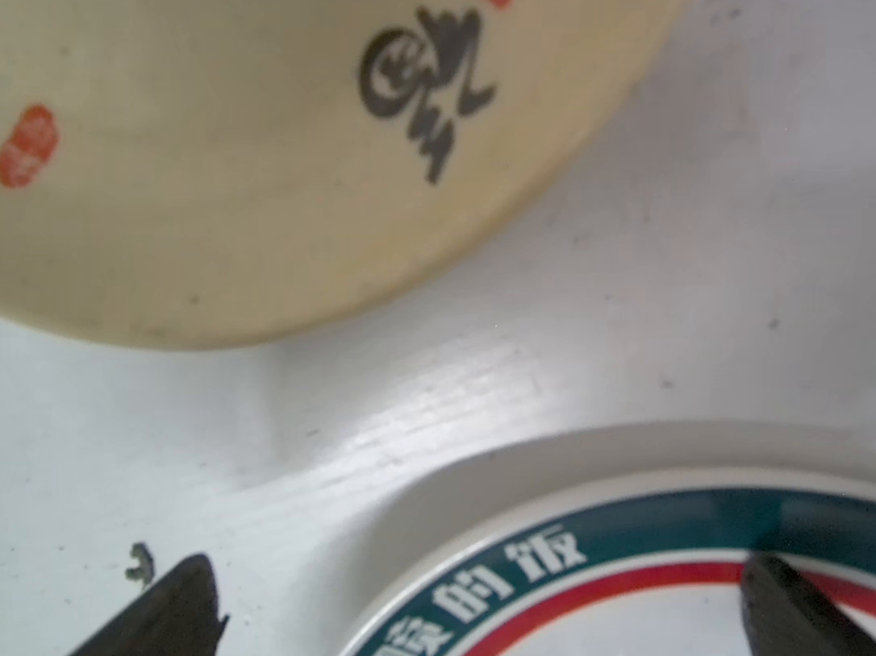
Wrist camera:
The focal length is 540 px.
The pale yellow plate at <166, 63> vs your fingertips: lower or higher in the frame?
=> higher
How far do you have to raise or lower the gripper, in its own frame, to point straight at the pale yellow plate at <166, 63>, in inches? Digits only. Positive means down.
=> -3.1
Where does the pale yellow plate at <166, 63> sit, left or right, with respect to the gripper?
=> left
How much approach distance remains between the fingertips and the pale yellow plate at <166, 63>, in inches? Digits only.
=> 0.8
